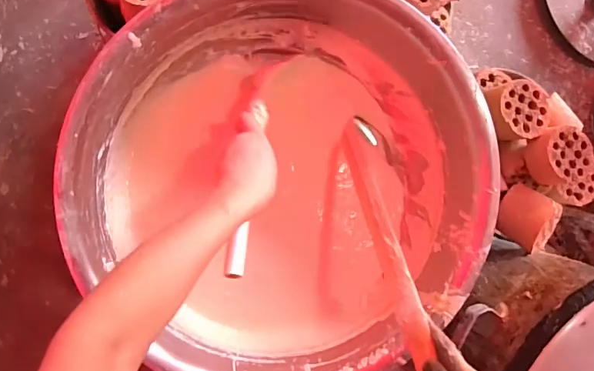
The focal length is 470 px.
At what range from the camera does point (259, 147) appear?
0.517 m

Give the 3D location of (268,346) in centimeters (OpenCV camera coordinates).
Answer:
(-4.3, 23.2, 65.9)

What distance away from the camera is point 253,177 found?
0.472 m

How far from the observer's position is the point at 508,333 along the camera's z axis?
54.1 centimetres

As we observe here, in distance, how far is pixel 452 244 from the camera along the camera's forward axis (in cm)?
59.5

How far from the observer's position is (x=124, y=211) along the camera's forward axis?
0.618 meters

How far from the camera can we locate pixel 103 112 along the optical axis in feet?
1.727

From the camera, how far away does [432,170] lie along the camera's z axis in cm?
65.4

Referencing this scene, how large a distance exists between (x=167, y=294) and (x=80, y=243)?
0.229 meters

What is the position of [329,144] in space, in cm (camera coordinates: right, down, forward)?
(4.4, -5.6, 65.1)

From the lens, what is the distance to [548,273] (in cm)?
60.0

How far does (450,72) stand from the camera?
0.546m

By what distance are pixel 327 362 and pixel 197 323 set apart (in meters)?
0.190

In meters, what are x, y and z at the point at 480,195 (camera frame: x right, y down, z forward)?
(0.227, 0.006, 0.560)
